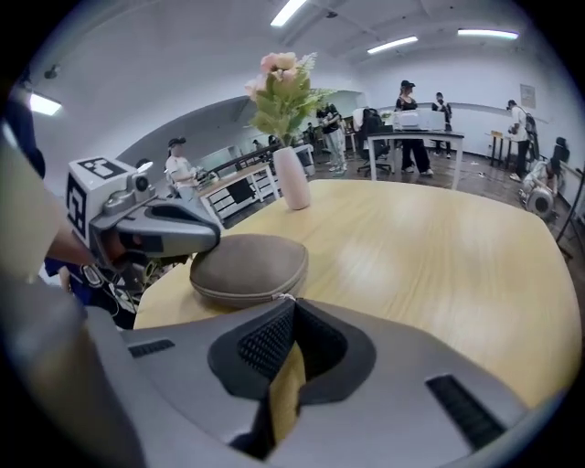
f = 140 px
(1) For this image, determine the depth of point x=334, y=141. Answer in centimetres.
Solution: Depth: 271.6 cm.
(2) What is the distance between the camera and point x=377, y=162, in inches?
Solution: Approximately 90.9 in.
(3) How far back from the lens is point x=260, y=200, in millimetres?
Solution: The depth is 3096 mm.
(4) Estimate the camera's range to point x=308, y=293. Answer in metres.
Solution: About 0.133 m from the camera.
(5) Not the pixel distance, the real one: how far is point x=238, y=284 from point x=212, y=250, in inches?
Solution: It comes to 2.0 in.
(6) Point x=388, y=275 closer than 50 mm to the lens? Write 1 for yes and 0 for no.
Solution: 0
